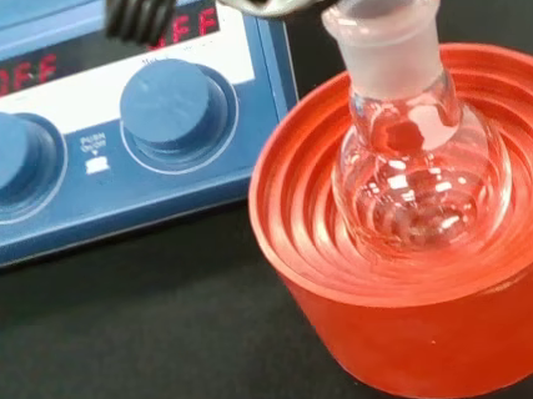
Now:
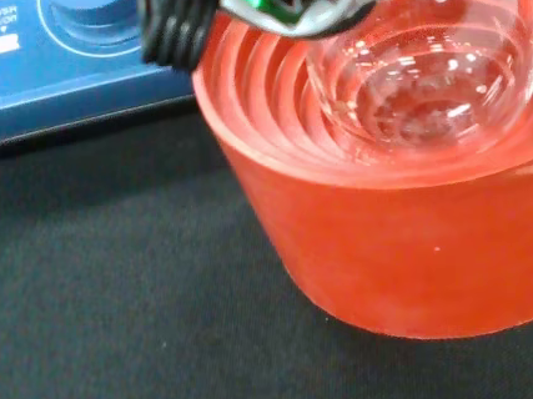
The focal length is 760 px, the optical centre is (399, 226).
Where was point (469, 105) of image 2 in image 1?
[458, 217]
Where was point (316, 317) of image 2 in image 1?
[348, 382]
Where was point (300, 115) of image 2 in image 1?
[330, 229]
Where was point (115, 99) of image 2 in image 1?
[185, 204]
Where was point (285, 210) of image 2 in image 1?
[321, 313]
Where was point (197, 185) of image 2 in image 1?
[252, 270]
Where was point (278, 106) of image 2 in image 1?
[313, 224]
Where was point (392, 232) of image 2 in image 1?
[399, 332]
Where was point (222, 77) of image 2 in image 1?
[271, 208]
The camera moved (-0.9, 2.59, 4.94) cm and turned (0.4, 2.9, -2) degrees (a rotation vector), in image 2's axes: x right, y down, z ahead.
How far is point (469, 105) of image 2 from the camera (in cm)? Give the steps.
Same point in image 1: (458, 217)
Lens distortion: small
With the camera's turn undone = (458, 217) rotated by (-0.4, -2.9, 2) degrees = (420, 224)
Parallax in y = 224 - 105 = 119 px
Pixels from centre = 224 - 226 = -2 px
Depth = (focal length × move down - pixels from centre × move ahead) / parallax = (760 × 2.59 - (-2) × 4.94) / 119 = (1968.4 - (-9.88)) / 119 = 1978.28 / 119 = 16.6 cm
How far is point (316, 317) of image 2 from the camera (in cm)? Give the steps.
Same point in image 1: (348, 382)
Lens distortion: small
With the camera's turn undone = (348, 382) rotated by (-0.4, -2.9, 2) degrees = (304, 386)
Parallax in y = 386 - 317 = 69 px
Pixels from centre = 386 - 226 = 160 px
Depth = (focal length × move down - pixels from centre × move ahead) / parallax = (760 × 2.59 - 160 × 4.94) / 69 = (1968.4 - 790.4) / 69 = 1178 / 69 = 17.1 cm
